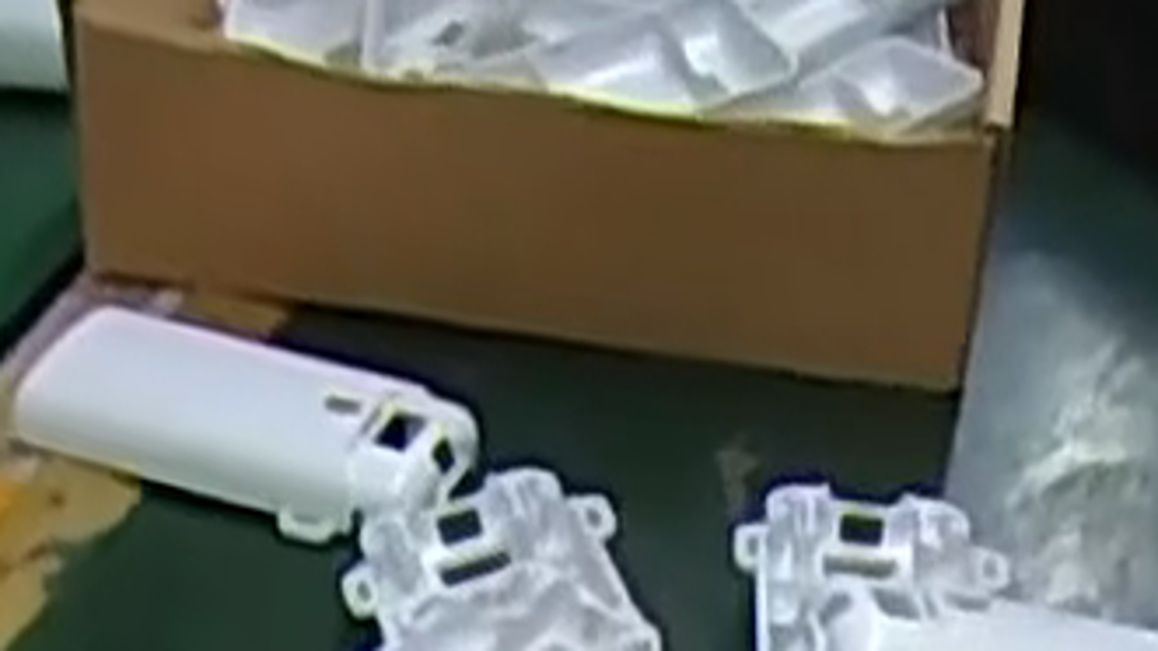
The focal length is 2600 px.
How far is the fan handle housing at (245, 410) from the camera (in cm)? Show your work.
Opposite edges: (25, 371), (458, 484)
Actual size ≈ 9.3 cm
Size in pixels = sqrt((458 - 25)^2 + (484 - 371)^2) = 448 px
Distance from the camera = focal length * actual size / size in pixels = 2600 * 9.3 / 448 = 54.0 cm
